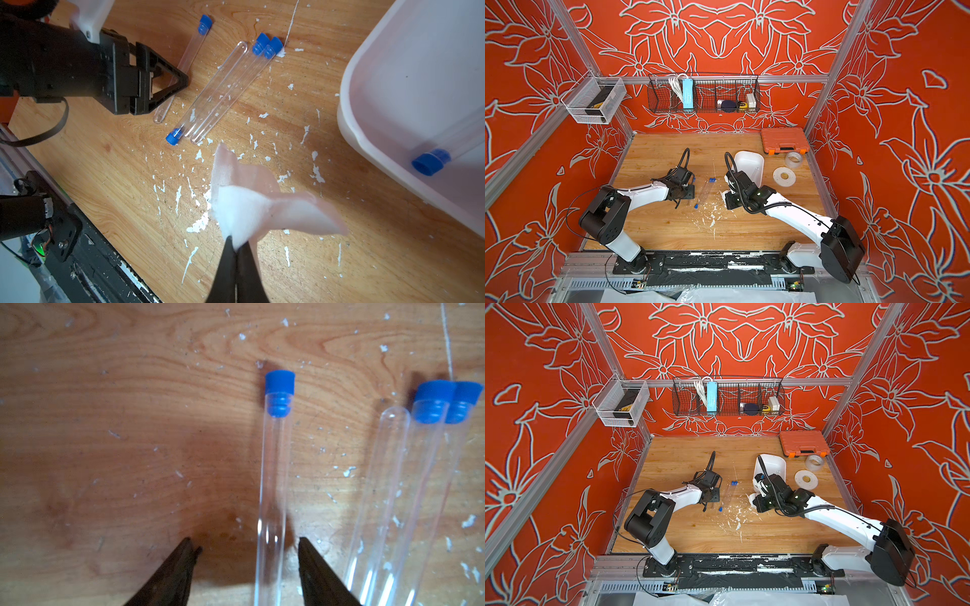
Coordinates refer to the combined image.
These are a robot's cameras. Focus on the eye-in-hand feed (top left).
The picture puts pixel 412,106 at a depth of 0.16 m.
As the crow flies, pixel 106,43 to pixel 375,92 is 0.27 m.
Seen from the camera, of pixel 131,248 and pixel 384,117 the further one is pixel 131,248.
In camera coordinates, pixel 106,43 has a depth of 0.16 m.
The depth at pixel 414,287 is 0.15 m.
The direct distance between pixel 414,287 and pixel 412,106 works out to 0.15 m.
